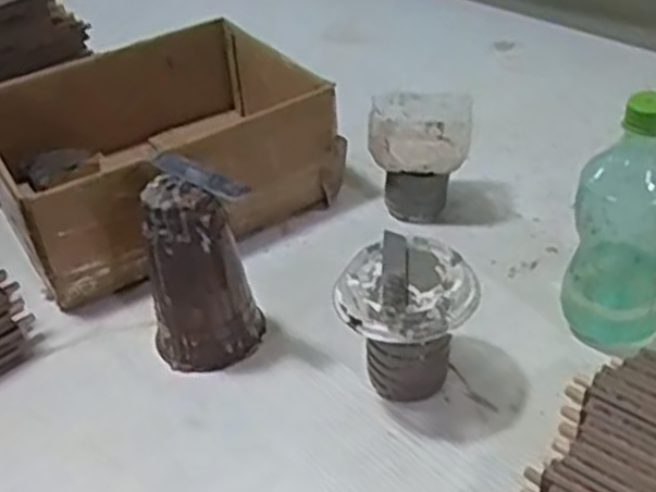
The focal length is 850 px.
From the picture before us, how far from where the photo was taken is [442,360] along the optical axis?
0.665m

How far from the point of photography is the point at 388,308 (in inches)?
23.64

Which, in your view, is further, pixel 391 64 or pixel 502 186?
pixel 391 64

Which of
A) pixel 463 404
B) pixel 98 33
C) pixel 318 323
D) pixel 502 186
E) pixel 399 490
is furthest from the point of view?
pixel 98 33

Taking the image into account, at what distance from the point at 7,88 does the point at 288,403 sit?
46.1 centimetres

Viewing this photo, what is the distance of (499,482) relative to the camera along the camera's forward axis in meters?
0.605

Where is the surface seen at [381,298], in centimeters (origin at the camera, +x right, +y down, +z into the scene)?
(3.8, 3.8, 61.1)

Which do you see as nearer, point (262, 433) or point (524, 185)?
point (262, 433)

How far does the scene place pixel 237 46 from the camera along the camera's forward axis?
1013 millimetres

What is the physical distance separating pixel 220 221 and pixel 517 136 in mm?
447

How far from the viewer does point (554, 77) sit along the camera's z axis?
104.7cm

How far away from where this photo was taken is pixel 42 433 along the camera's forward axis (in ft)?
2.207

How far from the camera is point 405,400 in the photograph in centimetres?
66.6

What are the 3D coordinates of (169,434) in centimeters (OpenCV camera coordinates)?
(-12.5, 14.9, 66.8)

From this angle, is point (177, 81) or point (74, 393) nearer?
point (74, 393)

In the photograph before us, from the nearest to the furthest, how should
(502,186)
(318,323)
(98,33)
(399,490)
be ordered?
(399,490)
(318,323)
(502,186)
(98,33)

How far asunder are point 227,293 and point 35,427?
0.188 metres

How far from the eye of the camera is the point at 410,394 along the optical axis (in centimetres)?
66.3

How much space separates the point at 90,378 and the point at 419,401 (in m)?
0.279

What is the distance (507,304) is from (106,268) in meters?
0.366

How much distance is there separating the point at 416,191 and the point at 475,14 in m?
0.430

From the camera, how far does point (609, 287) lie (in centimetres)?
67.7

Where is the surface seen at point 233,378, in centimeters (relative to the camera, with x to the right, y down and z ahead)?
(-8.0, 11.1, 71.4)
